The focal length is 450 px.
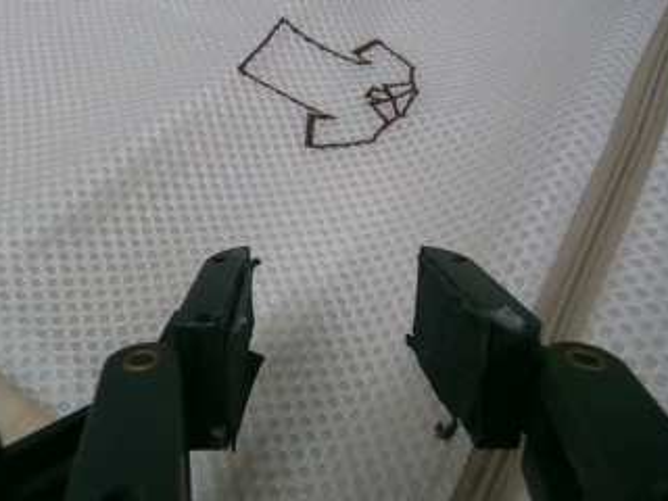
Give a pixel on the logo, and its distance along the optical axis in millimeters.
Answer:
(330, 94), 168 millimeters

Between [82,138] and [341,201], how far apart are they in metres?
0.090

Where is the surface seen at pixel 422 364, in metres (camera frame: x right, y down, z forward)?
(0.018, 0.023, 0.093)

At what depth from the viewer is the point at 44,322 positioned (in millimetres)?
119

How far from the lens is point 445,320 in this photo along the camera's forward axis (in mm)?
83

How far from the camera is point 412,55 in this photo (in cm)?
18.2

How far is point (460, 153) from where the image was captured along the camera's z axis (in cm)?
16.1

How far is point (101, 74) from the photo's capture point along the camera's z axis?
0.163m

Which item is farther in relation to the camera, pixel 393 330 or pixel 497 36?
pixel 497 36

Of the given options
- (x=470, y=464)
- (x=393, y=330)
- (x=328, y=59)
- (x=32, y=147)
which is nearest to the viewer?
(x=470, y=464)

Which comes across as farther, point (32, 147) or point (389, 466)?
point (32, 147)

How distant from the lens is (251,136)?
15.7cm

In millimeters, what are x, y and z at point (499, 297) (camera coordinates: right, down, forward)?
(27, 8, 77)

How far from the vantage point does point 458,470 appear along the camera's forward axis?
9.9cm

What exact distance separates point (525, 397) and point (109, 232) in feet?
0.387

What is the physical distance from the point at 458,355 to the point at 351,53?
5.45 inches

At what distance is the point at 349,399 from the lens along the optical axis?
12.1 centimetres

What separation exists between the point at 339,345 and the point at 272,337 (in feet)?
0.063
